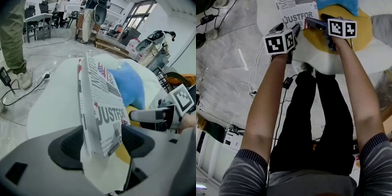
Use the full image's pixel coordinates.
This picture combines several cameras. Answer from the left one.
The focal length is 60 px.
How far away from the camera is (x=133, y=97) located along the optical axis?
0.254 m

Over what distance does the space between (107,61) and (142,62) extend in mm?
1489

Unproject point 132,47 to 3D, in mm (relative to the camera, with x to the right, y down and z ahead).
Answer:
(998, -1479, 1265)

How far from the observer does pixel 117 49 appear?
1346 mm

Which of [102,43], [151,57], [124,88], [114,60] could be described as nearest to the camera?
[124,88]

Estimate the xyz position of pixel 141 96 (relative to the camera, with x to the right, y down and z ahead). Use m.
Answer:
(0.224, -0.010, 0.265)

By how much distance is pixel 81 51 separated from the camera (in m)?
0.850

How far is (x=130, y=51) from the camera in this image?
1.366 meters

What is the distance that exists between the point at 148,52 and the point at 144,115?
68.73 inches

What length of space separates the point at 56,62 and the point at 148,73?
0.935 metres

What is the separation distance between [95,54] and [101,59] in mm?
803

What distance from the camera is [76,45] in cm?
92.9

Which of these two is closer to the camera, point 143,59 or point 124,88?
point 124,88

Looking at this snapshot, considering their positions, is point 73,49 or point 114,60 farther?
point 73,49

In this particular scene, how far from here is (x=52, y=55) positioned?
590 mm

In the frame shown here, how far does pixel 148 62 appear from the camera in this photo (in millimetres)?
1037

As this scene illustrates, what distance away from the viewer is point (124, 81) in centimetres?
24.9

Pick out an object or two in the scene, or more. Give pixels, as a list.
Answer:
- book [102, 103]
